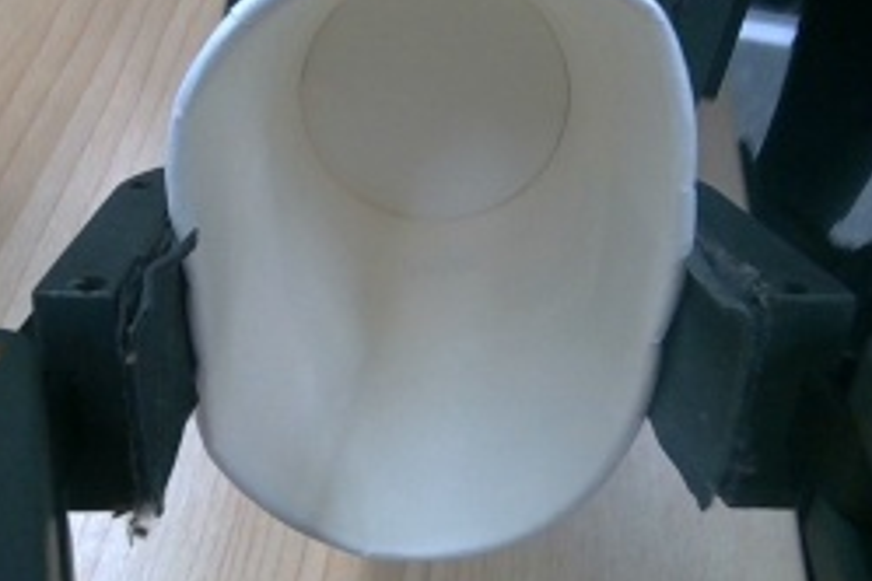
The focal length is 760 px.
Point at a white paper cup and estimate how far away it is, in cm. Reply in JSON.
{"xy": [436, 134], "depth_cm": 13.2}
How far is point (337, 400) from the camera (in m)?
0.104
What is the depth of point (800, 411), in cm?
7.7
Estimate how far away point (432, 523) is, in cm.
9.3
